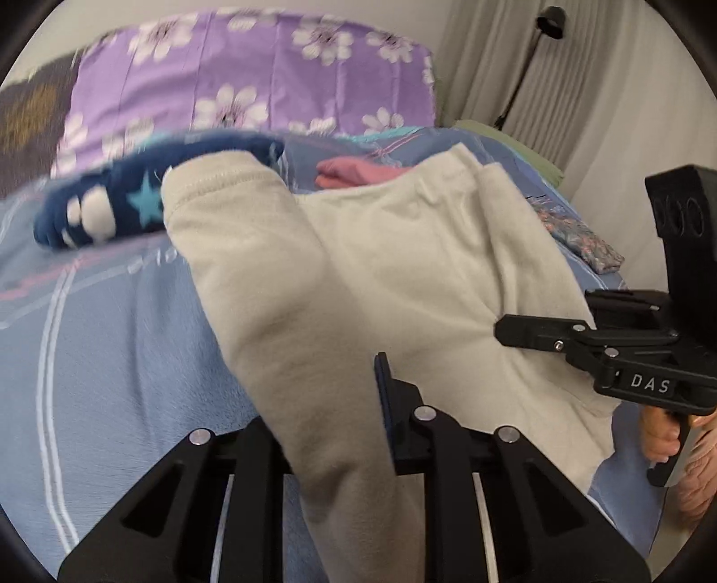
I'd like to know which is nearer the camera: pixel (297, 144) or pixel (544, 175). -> The nearer one is pixel (297, 144).
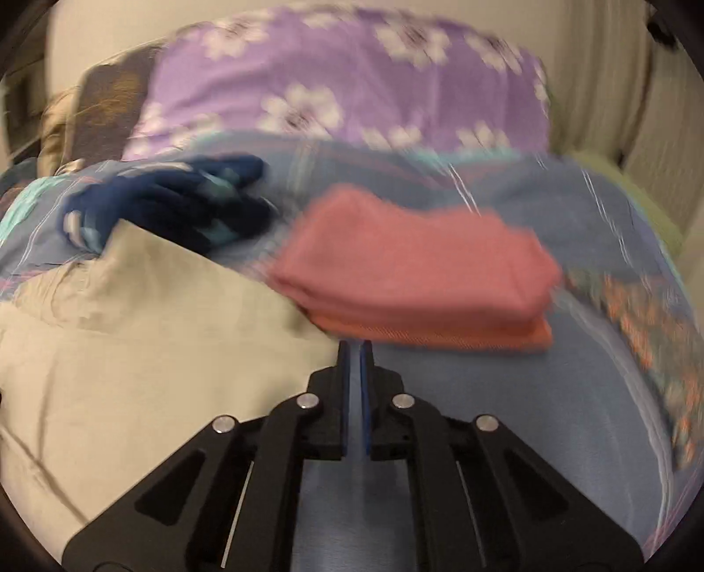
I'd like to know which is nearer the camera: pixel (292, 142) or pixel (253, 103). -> The nearer one is pixel (292, 142).
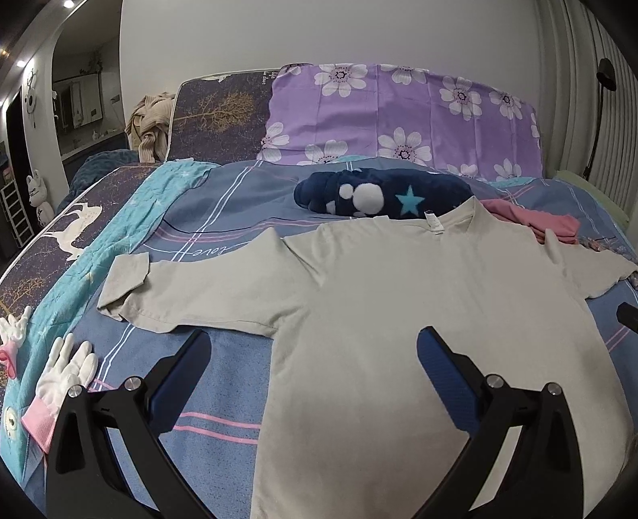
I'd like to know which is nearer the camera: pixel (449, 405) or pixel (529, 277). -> The nearer one is pixel (449, 405).
